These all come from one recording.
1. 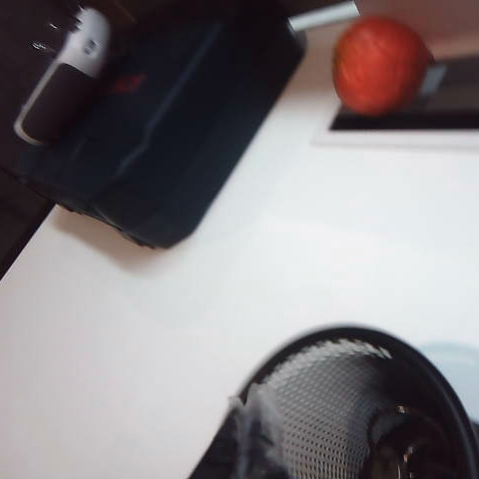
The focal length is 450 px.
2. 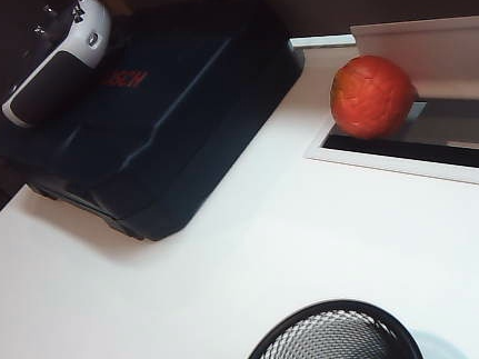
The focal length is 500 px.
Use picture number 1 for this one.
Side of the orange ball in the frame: right.
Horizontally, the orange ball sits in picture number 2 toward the right.
